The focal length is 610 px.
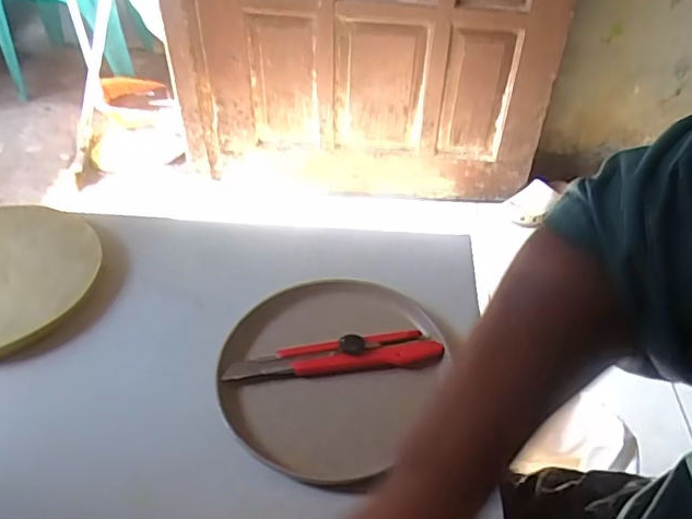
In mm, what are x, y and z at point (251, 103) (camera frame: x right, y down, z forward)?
(-251, -422, 1646)

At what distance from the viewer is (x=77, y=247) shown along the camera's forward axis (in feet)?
1.927

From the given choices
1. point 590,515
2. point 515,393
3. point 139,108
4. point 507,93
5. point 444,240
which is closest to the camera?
point 515,393

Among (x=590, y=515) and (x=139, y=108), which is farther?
(x=139, y=108)

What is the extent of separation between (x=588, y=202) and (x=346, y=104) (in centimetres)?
134.9

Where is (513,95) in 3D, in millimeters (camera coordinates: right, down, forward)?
(459, -448, 1634)

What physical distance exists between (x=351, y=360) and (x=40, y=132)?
2.249 metres

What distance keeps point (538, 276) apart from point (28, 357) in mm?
420

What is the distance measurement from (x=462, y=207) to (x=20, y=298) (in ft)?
4.879

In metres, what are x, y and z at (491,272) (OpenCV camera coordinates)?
(0.464, 0.041, 1.915)

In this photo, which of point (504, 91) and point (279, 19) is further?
point (504, 91)

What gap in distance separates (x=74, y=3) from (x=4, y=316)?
6.434 ft

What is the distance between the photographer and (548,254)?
0.357 metres

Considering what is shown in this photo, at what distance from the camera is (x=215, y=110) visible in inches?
66.17

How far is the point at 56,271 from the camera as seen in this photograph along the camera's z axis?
0.565m

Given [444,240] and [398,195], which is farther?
[398,195]

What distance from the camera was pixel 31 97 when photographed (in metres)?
2.506

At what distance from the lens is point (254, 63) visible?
1.568 m

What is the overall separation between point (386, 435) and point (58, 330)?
0.965 feet

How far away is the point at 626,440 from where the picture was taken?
1007 millimetres

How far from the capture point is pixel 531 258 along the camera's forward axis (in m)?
0.367

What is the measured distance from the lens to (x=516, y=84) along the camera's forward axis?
1.602 m

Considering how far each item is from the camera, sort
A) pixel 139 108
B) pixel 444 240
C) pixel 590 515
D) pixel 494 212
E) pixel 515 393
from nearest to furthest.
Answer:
pixel 515 393, pixel 590 515, pixel 444 240, pixel 494 212, pixel 139 108
